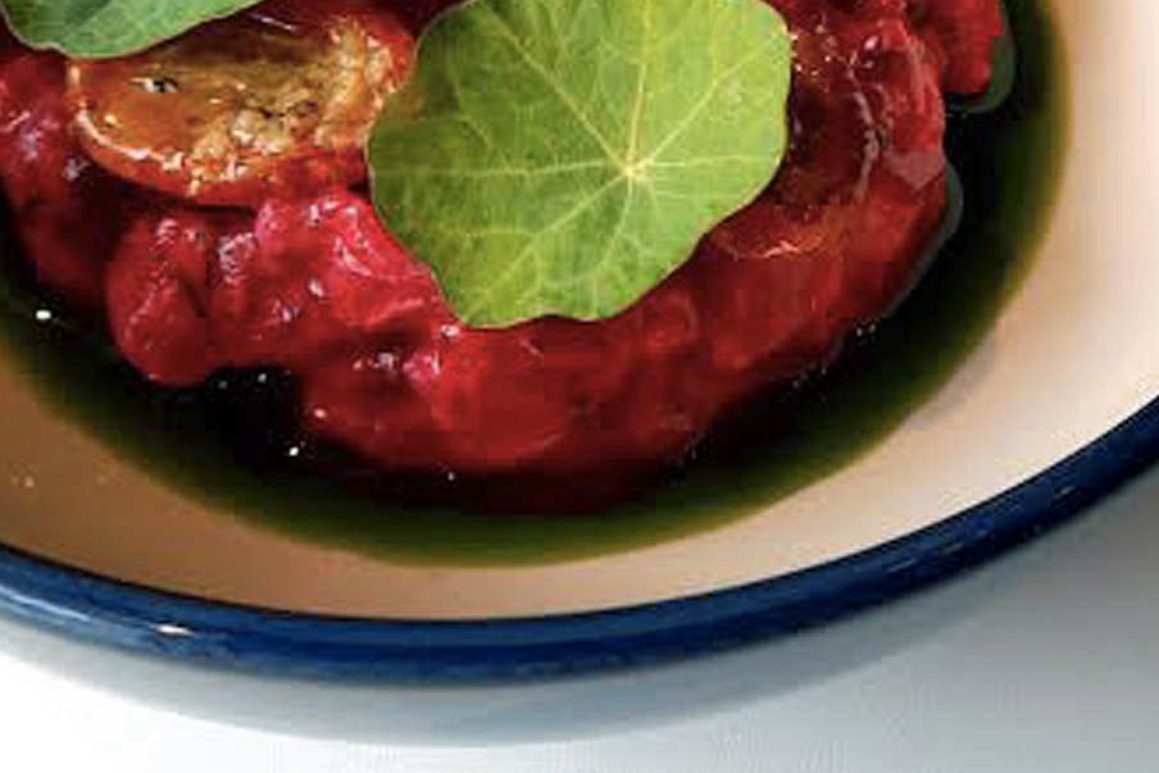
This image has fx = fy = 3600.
Operator: Looking at this picture, how long is the roasted tomato slice at (245, 99) in millimetres? Just the number.
Robot: 33
Operator: Tell me the distance from the viewpoint to the roasted tomato slice at (245, 99). Answer in millimetres. Just the number.
Robot: 343
Operator: If I drew a straight line from the roasted tomato slice at (245, 99) to the nasturtium leaf at (581, 128), how long would it be in millimetres? Just the number.
Robot: 35
